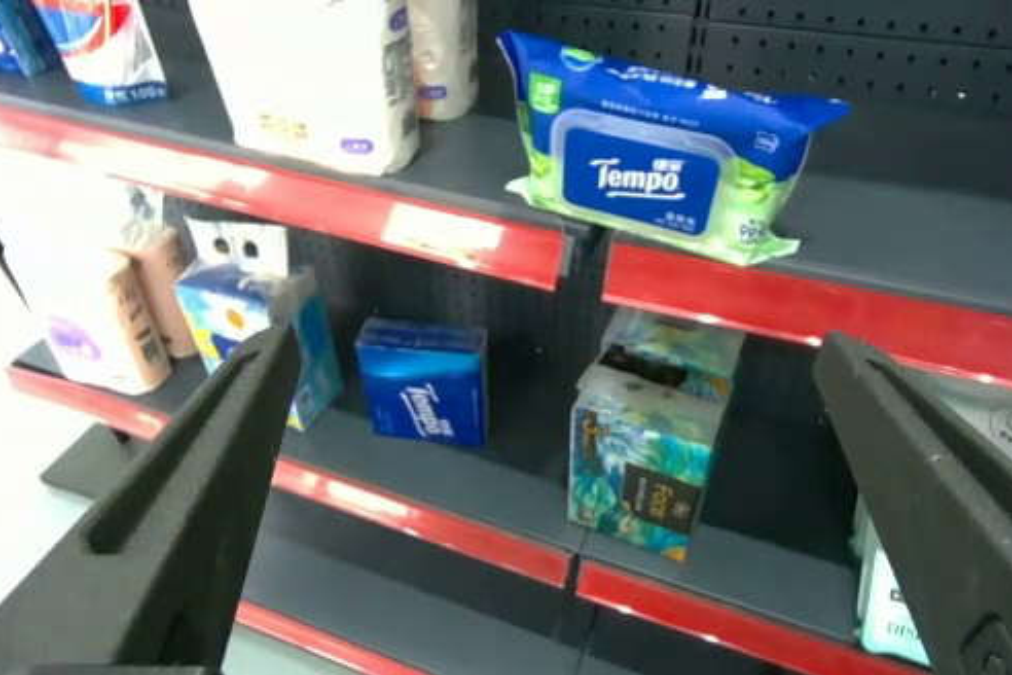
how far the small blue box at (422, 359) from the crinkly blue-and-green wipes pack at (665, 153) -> 443 millimetres
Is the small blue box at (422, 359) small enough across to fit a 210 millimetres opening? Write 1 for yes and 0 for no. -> 1
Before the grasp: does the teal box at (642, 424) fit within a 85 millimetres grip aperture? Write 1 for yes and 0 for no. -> 0
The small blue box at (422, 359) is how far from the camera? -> 777 millimetres
